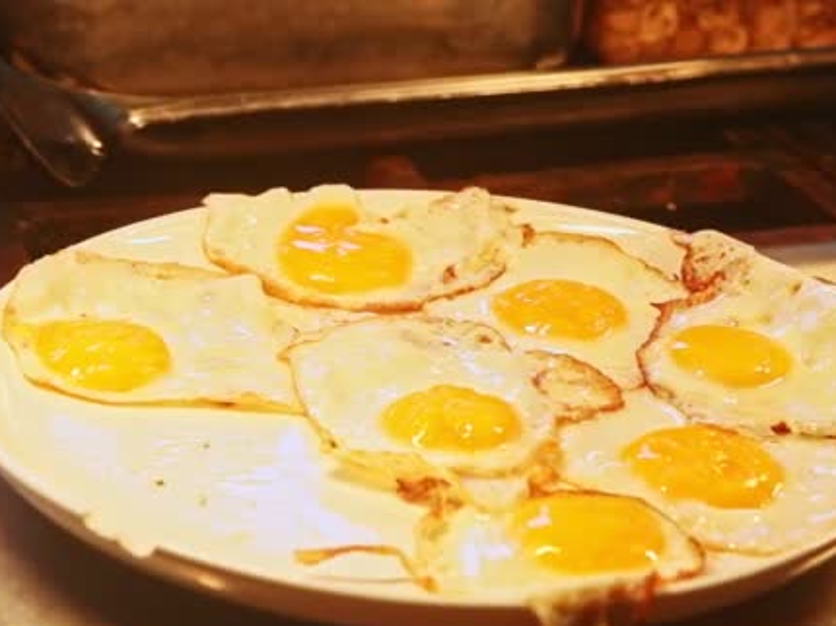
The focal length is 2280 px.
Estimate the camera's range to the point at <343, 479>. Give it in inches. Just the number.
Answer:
27.7
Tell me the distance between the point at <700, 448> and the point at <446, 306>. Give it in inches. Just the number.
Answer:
5.4
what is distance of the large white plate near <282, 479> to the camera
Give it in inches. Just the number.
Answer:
27.7
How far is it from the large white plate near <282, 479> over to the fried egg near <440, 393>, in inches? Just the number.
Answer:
2.5
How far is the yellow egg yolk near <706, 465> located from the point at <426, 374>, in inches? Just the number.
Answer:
4.0
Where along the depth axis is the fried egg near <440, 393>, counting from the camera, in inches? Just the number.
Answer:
29.0
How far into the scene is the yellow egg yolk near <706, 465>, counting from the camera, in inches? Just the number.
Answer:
27.9
